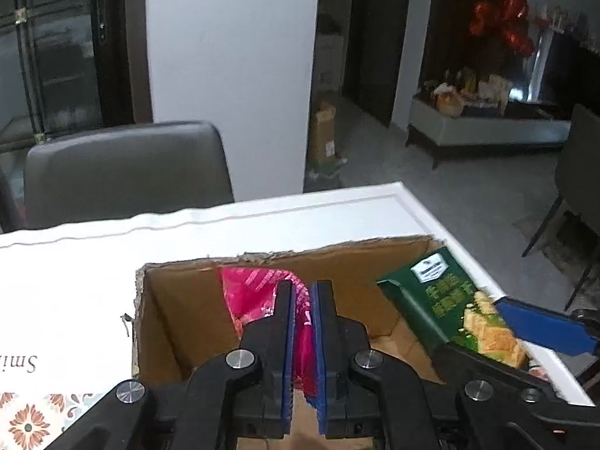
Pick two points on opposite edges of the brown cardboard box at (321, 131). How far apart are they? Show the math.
Actual size ≈ 27.2 cm
Edge pixels: (321, 165), (322, 101)
Size in the image = √((322 − 321)² + (165 − 101)²) = 64 px
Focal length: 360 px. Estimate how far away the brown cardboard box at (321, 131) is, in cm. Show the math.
Distance = focal length × actual size ÷ size in the image = 360 × 27.2 ÷ 64 = 153.0 cm
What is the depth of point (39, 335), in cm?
31.0
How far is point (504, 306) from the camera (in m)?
0.145
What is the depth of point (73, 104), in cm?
111.9
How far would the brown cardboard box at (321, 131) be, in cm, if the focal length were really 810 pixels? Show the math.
Distance = focal length × actual size ÷ size in the image = 810 × 27.2 ÷ 64 = 344.2 cm
